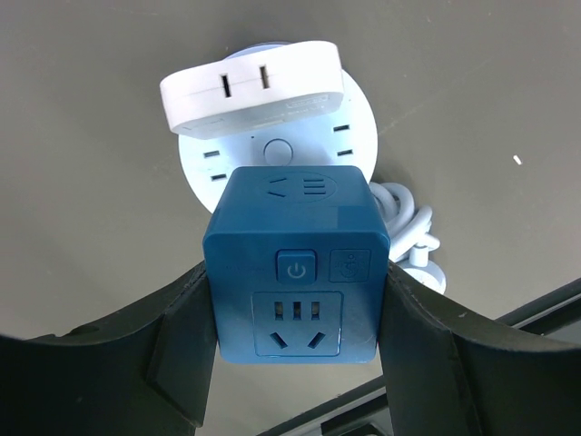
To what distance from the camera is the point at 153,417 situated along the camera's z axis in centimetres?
7.7

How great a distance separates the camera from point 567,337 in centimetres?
28.6

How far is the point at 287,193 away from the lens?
0.132 metres

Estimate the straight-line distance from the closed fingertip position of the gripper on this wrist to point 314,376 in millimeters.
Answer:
194

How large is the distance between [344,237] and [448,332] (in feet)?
0.143

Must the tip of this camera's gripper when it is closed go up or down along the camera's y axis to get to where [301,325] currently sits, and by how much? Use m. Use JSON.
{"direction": "down", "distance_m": 0.018}

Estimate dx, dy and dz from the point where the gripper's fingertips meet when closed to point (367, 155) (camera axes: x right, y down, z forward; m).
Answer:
(0.036, -0.052, 0.033)

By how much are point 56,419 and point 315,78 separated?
0.105 meters

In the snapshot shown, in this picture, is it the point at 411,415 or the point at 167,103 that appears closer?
the point at 411,415

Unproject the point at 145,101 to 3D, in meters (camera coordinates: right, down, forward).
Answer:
(-0.083, -0.065, 0.194)

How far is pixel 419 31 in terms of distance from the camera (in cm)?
18.2

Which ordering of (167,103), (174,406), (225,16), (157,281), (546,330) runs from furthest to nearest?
(546,330) > (157,281) > (225,16) > (167,103) > (174,406)

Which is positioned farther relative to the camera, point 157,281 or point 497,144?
point 157,281

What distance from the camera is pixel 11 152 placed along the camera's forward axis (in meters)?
0.205

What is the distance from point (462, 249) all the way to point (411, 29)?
147mm

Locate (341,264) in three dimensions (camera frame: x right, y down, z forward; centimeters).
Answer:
(1.5, 1.5, 11.2)

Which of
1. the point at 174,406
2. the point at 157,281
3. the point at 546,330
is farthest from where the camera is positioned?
the point at 546,330

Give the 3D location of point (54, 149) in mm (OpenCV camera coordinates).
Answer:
(-141, -41, 205)

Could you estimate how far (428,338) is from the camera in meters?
0.082

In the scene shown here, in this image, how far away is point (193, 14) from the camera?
17.6 centimetres

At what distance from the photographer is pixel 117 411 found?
0.065 meters

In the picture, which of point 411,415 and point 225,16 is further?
point 225,16

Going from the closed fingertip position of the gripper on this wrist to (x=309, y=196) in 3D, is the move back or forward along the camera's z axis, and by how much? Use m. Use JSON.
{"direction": "back", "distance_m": 0.020}

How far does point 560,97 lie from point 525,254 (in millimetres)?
108

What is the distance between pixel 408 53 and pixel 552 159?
11.5cm

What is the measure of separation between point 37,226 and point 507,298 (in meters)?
0.337

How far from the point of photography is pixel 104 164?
21.1 centimetres
